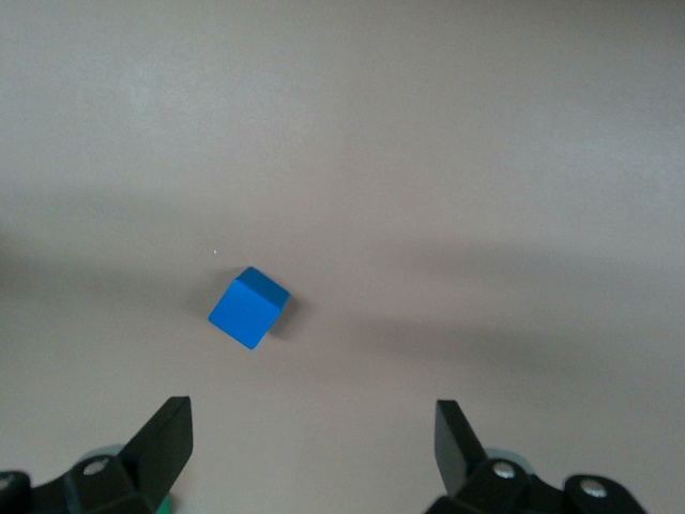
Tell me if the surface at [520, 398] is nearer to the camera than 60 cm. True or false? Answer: true
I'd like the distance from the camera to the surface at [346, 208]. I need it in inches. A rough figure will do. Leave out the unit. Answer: 15
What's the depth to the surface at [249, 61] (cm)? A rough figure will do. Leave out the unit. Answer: 37
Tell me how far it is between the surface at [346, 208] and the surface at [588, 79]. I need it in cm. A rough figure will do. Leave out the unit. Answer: 24
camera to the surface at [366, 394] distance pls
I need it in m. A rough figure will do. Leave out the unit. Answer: 0.44
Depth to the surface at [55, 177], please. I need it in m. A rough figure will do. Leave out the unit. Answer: 0.40
